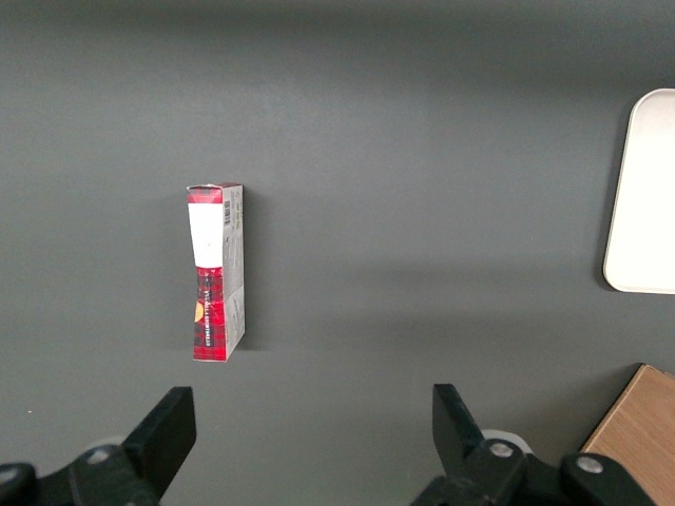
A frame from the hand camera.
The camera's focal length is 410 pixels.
Checking: how far is point <127, 396> from my camera right now, in centimeters? Roughly is fine. Tell me briefly.
I'd say 58 centimeters.
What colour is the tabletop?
Dark grey
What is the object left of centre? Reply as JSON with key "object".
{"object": "small carton"}
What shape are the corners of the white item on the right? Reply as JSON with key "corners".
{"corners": "rounded"}
Where along the depth axis is the red-and-grey carton at <216, 270>, counting from the camera, in centimeters? Roughly is fine. Tell me briefly.
Approximately 45 centimeters.
